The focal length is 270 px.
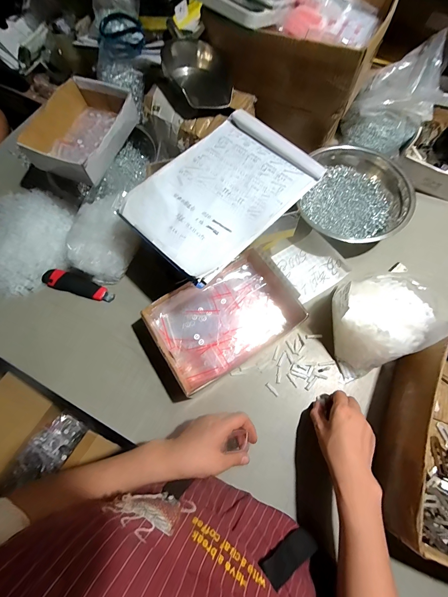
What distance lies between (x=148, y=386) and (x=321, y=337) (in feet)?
1.13

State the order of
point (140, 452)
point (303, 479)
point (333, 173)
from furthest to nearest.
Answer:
point (333, 173) → point (303, 479) → point (140, 452)

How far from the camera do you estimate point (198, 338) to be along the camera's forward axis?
490 millimetres

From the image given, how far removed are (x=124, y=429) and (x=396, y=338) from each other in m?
0.49

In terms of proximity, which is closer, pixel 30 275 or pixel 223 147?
pixel 223 147

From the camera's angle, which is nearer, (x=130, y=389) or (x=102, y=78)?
(x=130, y=389)

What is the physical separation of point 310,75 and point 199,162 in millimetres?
290

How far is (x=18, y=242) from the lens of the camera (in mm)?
585

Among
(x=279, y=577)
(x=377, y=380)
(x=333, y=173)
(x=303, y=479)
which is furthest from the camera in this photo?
(x=333, y=173)

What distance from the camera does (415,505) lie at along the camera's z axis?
34.3 cm

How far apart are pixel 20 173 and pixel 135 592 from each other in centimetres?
88.3

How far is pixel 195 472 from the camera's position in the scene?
1.207 feet

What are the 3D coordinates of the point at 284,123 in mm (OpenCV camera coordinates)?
(148, -430, 672)

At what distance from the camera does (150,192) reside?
0.48 metres

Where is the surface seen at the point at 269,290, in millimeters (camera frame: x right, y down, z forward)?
(90, -16, 539)

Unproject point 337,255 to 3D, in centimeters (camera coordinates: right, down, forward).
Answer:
(24.0, -9.2, 58.1)

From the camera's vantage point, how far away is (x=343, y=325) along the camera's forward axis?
47.5 cm

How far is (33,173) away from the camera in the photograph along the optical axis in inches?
26.91

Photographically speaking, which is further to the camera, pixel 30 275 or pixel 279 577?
pixel 30 275

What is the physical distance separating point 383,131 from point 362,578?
0.81 m

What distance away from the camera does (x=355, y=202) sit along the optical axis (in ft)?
2.08

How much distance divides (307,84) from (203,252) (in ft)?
1.43

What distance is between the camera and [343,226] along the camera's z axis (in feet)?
1.97
